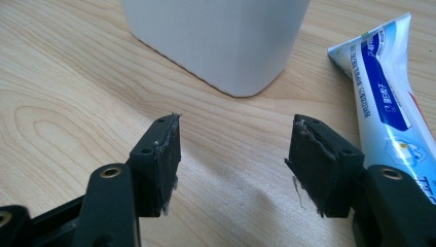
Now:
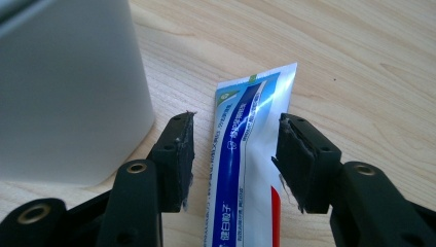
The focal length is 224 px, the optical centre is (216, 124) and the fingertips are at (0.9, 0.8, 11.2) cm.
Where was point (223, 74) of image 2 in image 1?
[330, 44]
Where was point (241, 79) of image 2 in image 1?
[352, 40]
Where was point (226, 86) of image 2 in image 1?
[340, 46]
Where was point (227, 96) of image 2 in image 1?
[346, 49]
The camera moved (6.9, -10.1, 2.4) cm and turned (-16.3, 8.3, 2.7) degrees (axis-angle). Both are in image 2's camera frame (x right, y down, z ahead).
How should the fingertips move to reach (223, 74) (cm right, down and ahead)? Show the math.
Same point in image 1: (330, 44)
Lens distortion: small
Corrected for the turn = (330, 44) rotated by (16.3, -8.3, -2.7) degrees = (300, -35)
Disparity in y = -35 - 74 = -109 px
Pixels from centre = -35 - 124 = -159 px
Depth = (focal length * move down - pixels from centre * move ahead) / disparity = (224 * (-10.1) - (-159) * 2.4) / (-109) = (-2262.4 - (-381.6)) / (-109) = -1880.8 / (-109) = 17.3 cm
Right of the camera = (x - centre x) * depth / focal length = (223 - 216) * 17.3 / 224 = 0.5 cm
Down from the camera = (y - centre y) * depth / focal length = (74 - 124) * 17.3 / 224 = -3.9 cm
Offset = (right, down, depth) - fingertips = (0.5, -3.9, 17.3) - (0.9, 0.8, 11.2) = (-0.4, -4.7, 6.1) cm
Is that point where the fingertips would close? no
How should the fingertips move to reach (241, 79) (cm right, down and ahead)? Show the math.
Same point in image 1: (352, 40)
Lens distortion: small
Corrected for the turn = (352, 40) rotated by (16.3, -8.3, -2.7) degrees = (323, -40)
Disparity in y = -40 - 79 = -119 px
Pixels from centre = -40 - 124 = -164 px
Depth = (focal length * move down - pixels from centre * move ahead) / disparity = (224 * (-10.1) - (-164) * 2.4) / (-119) = (-2262.4 - (-393.6)) / (-119) = -1868.8 / (-119) = 15.7 cm
Right of the camera = (x - centre x) * depth / focal length = (241 - 216) * 15.7 / 224 = 1.8 cm
Down from the camera = (y - centre y) * depth / focal length = (79 - 124) * 15.7 / 224 = -3.2 cm
Offset = (right, down, depth) - fingertips = (1.8, -3.2, 15.7) - (0.9, 0.8, 11.2) = (0.9, -4.0, 4.5) cm
Is that point where the fingertips would close? no
